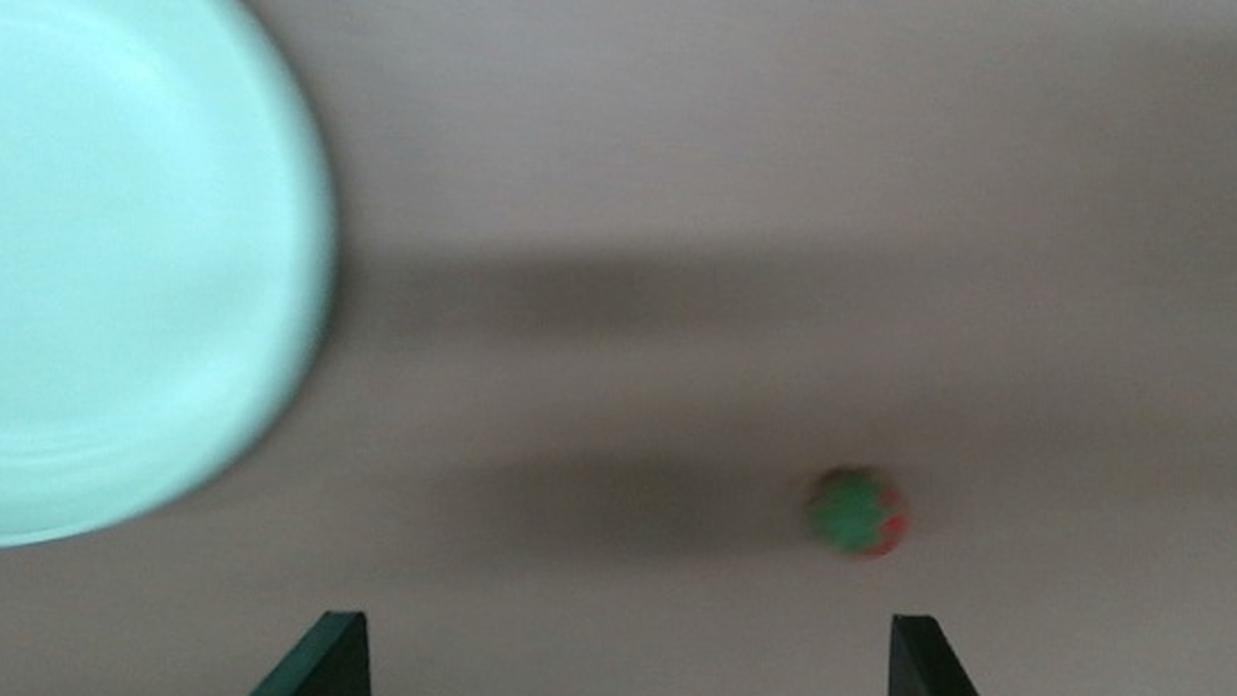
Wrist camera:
true width of the berry seen at [860, 512] (centimetres): 4
the plate seen at [89, 199] to the berry seen at [860, 512] straight line (centimetres): 27
larger camera distance the berry seen at [860, 512] or the plate seen at [89, 199]: berry
